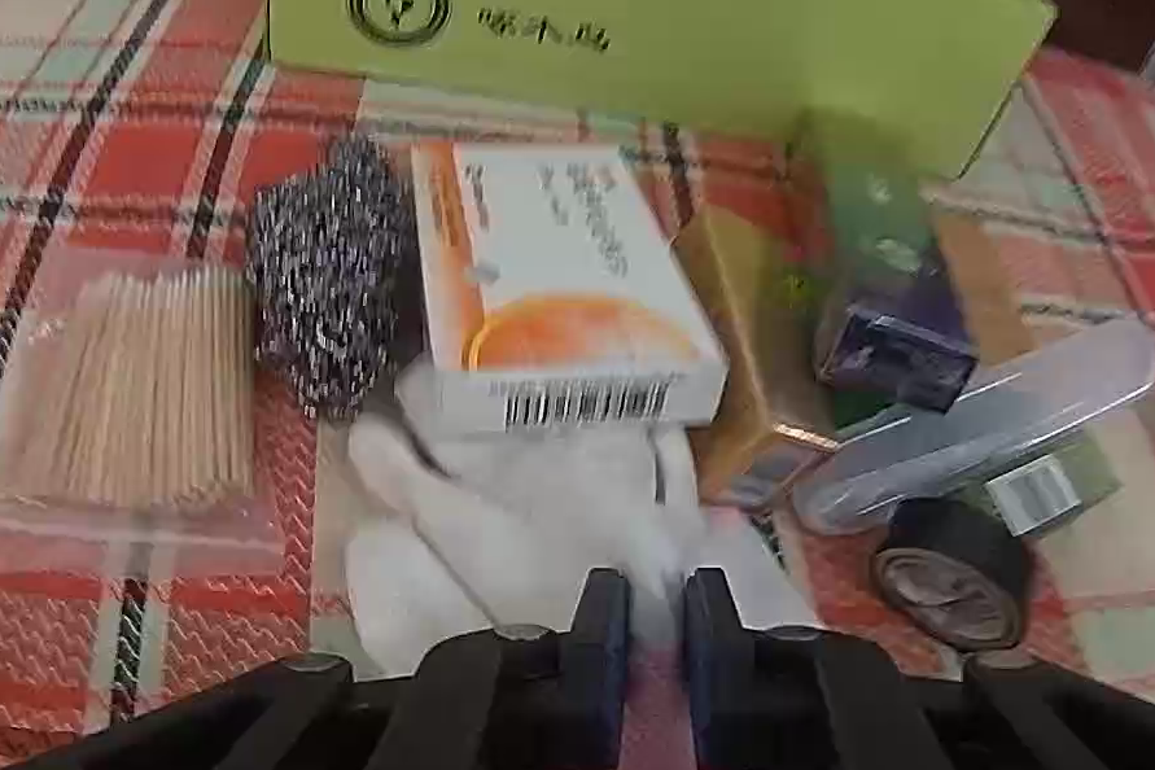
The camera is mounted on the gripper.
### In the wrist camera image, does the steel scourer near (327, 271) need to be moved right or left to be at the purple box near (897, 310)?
Right.

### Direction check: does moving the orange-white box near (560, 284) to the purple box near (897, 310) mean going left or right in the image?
Right.

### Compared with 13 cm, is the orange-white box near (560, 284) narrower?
Yes.

